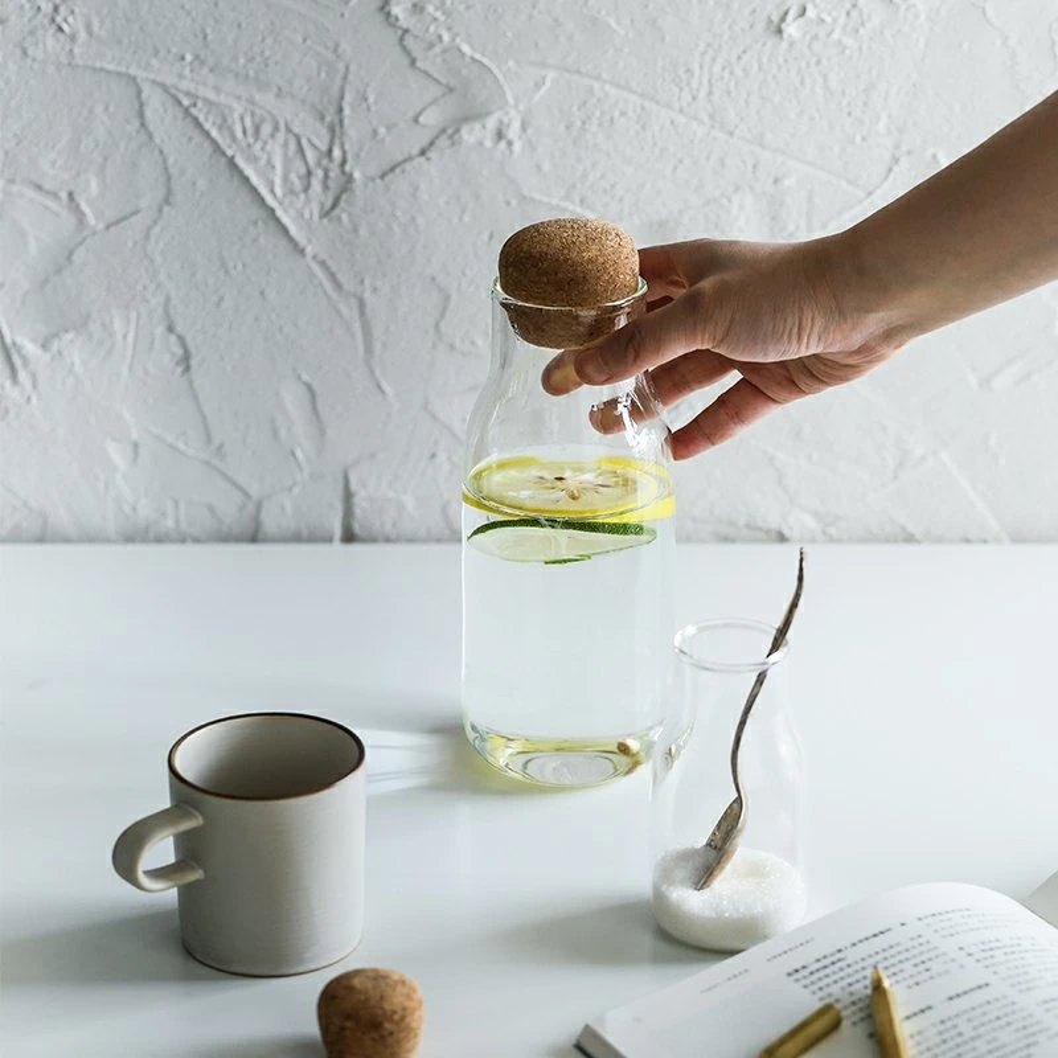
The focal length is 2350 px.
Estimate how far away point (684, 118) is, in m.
1.336
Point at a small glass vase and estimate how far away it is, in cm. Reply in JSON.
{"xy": [709, 790], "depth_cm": 102.0}
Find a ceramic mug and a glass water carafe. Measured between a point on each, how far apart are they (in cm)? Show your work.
Ceramic mug: at (259, 843), depth ≈ 93.3 cm
Glass water carafe: at (562, 560), depth ≈ 108.3 cm
Difference across the image ≈ 16.5 cm
Depth difference = 108.3 − 93.3 = 15.0 cm
Straight-line distance = √(difference across the image² + depth difference²) = √(16.5² + 15.0²) = 22.3 cm
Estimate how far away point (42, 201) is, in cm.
133.7
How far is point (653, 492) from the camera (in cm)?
109.9
